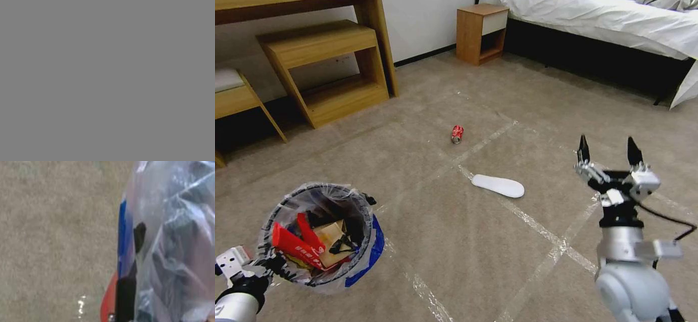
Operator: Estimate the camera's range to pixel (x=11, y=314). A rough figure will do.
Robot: Roughly 0.48 m.
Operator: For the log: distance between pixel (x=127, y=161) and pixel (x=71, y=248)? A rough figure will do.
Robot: Roughly 0.41 m.
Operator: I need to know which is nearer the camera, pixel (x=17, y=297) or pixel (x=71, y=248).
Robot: Pixel (x=17, y=297).
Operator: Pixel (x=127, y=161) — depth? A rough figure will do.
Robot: Roughly 0.89 m.
